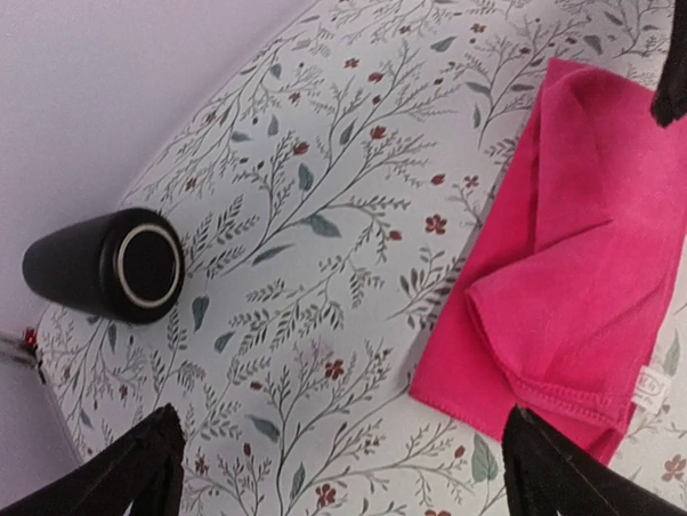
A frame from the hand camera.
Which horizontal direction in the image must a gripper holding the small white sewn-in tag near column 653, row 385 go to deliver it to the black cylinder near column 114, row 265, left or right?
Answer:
left
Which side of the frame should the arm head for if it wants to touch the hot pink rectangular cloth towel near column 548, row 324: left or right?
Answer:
right
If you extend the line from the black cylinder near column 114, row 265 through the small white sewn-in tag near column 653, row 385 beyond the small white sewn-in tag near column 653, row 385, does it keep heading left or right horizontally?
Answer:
right
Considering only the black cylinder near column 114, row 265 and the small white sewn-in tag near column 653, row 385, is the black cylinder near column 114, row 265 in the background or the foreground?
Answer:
the background
